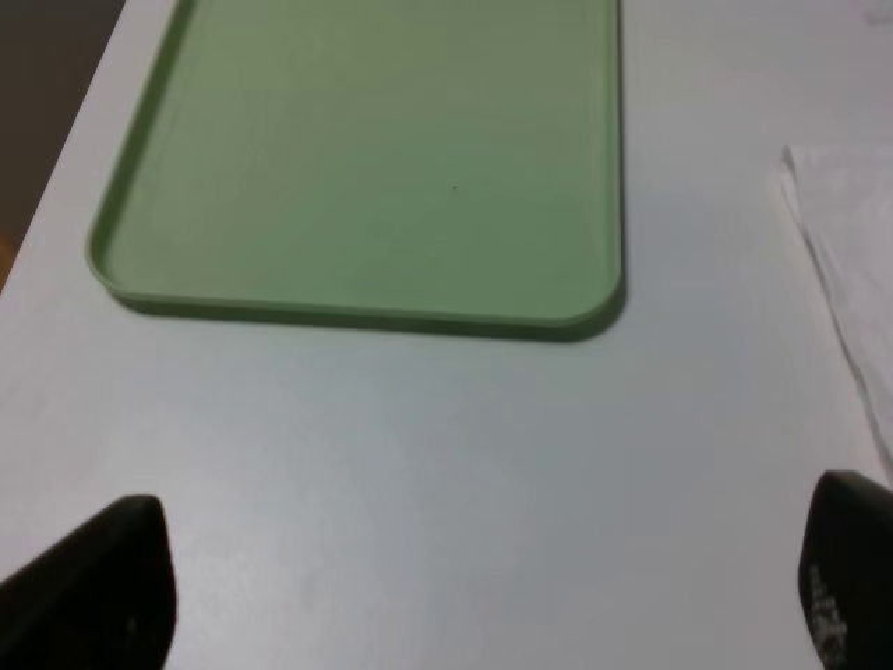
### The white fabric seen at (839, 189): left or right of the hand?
right

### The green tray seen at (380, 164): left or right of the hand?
left

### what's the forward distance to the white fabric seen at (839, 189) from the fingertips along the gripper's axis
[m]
about 0.289 metres

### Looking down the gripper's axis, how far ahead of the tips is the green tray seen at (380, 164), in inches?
about 12.0 inches

